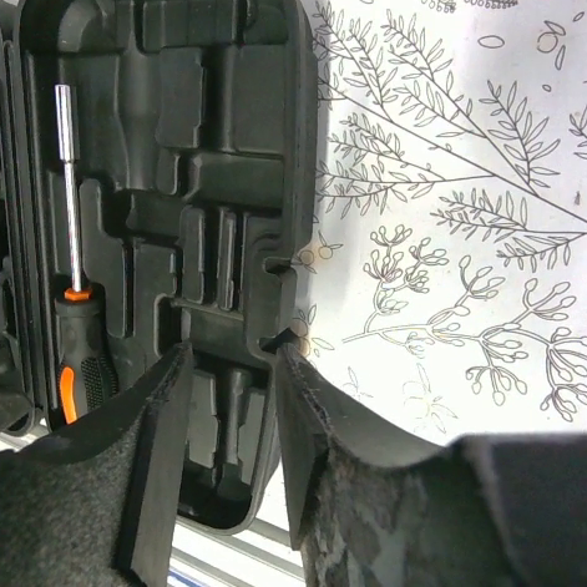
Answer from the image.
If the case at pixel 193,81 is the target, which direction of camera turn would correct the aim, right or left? left
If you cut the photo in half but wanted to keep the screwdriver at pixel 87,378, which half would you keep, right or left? left
